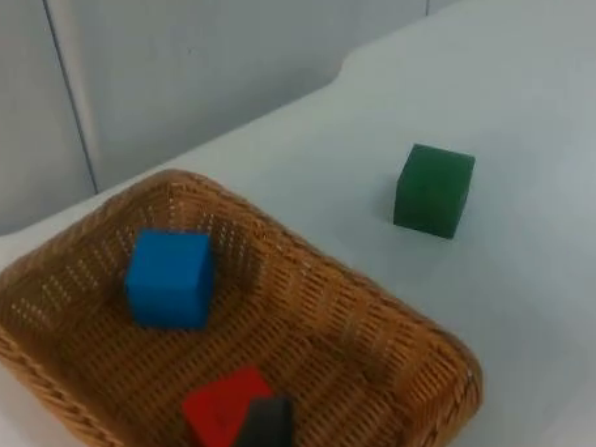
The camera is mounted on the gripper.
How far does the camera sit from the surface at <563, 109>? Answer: 758 millimetres.
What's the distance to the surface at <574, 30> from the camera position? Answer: 850 millimetres.
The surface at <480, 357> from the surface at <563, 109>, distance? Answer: 304 millimetres.
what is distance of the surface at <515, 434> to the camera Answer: 522 millimetres.
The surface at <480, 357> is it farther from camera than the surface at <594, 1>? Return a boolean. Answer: False
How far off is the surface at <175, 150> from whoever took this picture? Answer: 750 millimetres.
